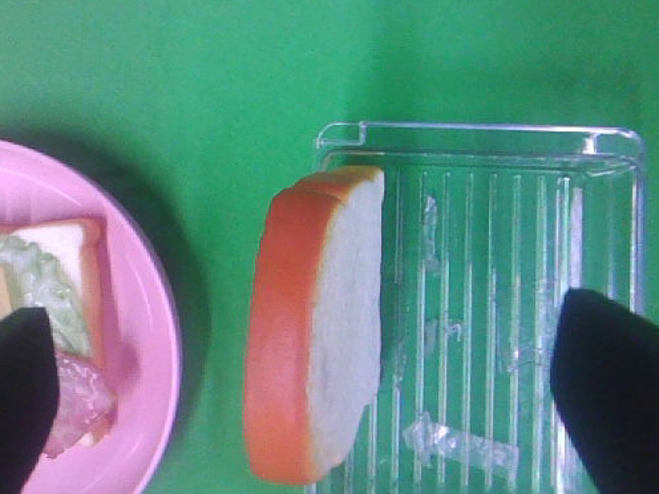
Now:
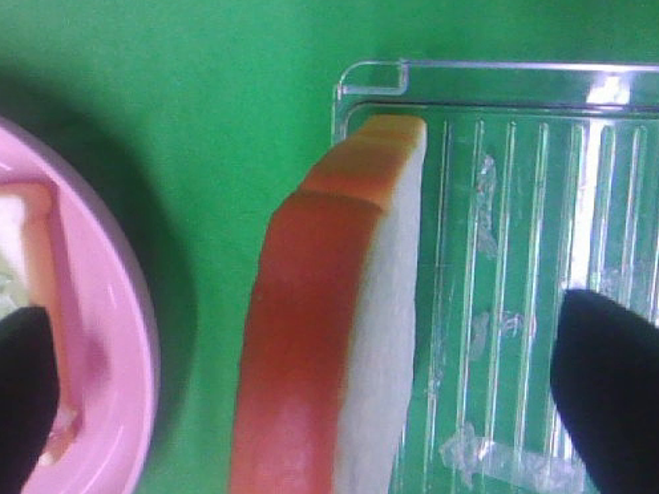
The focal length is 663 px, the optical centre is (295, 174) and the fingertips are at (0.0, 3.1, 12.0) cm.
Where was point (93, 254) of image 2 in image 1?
[132, 273]
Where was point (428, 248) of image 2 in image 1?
[389, 269]
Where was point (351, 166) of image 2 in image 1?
[322, 180]
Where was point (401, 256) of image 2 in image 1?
[362, 249]
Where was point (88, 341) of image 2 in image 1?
[123, 346]
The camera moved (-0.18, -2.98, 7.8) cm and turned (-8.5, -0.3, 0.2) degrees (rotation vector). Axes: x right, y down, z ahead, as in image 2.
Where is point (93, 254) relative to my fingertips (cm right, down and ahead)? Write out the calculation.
In image 1: (132, 273)
Lens distortion: small
Corrected for the turn = (132, 273) rotated by (8.5, 0.3, -0.2) degrees = (138, 174)
Parallax in y = 174 − 254 = -80 px
Pixels from centre = 174 − 174 = 0 px
Depth = (focal length × move down − pixels from centre × move ahead) ÷ parallax = (663 × (-2.98) − 0 × 7.8) ÷ (-80) = (-1975.74 − 0) ÷ (-80) = -1975.74 ÷ (-80) = 24.7 cm
Right of the camera = (x − centre x) × depth ÷ focal length = (93 − 295) × 24.7 ÷ 663 = -7.5 cm
Down from the camera = (y − centre y) × depth ÷ focal length = (254 − 174) × 24.7 ÷ 663 = 3.0 cm
From the fingertips = (right, down, depth) − fingertips = (-7.5, 3.0, 24.7) − (0.0, 3.1, 12.0) = (-7.5, -0.1, 12.7) cm
Between the fingers? no
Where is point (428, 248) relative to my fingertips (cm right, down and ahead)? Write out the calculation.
In image 1: (389, 269)
Lens distortion: small
Corrected for the turn = (389, 269) rotated by (8.5, 0.3, -0.2) degrees = (392, 170)
Parallax in y = 170 − 248 = -78 px
Pixels from centre = 170 − 174 = -4 px
Depth = (focal length × move down − pixels from centre × move ahead) ÷ parallax = (663 × (-2.98) − (-4) × 7.8) ÷ (-78) = (-1975.74 − (-31.2)) ÷ (-78) = -1944.54 ÷ (-78) = 24.9 cm
Right of the camera = (x − centre x) × depth ÷ focal length = (428 − 295) × 24.9 ÷ 663 = 5.0 cm
Down from the camera = (y − centre y) × depth ÷ focal length = (248 − 174) × 24.9 ÷ 663 = 2.8 cm
From the fingertips = (right, down, depth) − fingertips = (5.0, 2.8, 24.9) − (0.0, 3.1, 12.0) = (5.0, -0.3, 12.9) cm
Between the fingers? no
